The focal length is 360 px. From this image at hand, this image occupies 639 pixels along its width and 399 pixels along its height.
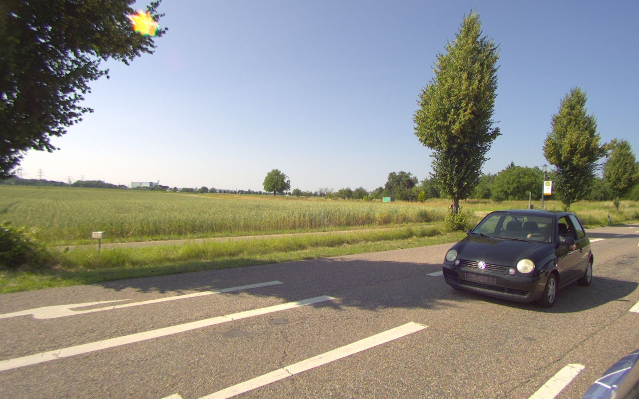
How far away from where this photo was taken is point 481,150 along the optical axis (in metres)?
19.1

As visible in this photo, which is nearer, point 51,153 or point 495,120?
point 51,153

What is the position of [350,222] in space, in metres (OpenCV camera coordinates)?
(1.90, 1.37, 22.17)

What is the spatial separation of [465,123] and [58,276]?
17.4 meters

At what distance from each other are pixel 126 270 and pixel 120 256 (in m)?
1.71

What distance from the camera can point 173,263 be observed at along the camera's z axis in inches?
353

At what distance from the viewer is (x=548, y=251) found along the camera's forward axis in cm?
553

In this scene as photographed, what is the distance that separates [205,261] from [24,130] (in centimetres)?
439

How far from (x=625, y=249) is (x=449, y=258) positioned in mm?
10966

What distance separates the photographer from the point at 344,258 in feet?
32.5

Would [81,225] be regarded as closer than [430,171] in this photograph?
Yes

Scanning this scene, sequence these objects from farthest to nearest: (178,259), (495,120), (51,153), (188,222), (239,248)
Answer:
(495,120)
(188,222)
(239,248)
(178,259)
(51,153)

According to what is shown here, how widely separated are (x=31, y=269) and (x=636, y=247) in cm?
1855

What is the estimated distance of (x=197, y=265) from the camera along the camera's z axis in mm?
8321

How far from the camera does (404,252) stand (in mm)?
11166

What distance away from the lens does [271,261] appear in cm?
907

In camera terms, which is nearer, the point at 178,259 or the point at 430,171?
the point at 178,259

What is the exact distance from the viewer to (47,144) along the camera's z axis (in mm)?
8374

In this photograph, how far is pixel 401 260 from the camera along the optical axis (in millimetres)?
9793

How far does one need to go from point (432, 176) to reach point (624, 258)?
10.4m

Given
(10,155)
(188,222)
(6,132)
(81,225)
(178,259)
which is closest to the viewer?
(6,132)

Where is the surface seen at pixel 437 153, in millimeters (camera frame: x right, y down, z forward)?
(6243, -2346, 19427)

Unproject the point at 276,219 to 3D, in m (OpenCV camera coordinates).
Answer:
(-2.20, 1.01, 18.65)
